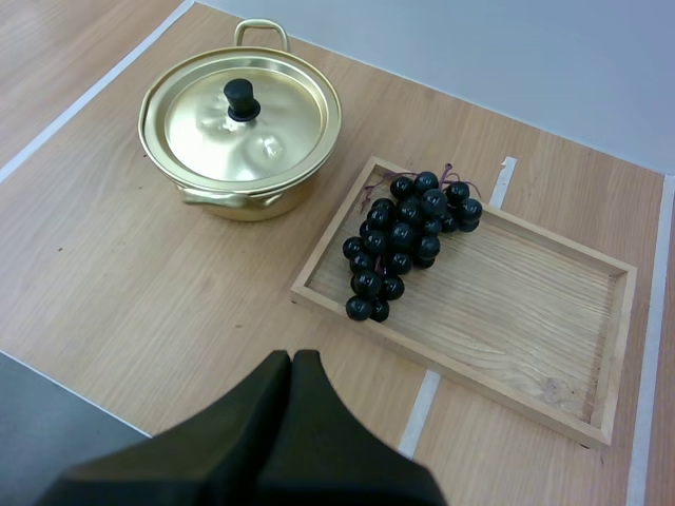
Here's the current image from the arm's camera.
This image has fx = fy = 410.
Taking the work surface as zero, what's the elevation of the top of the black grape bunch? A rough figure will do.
It reaches 70 millimetres.
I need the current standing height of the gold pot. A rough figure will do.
I'd say 100 millimetres.
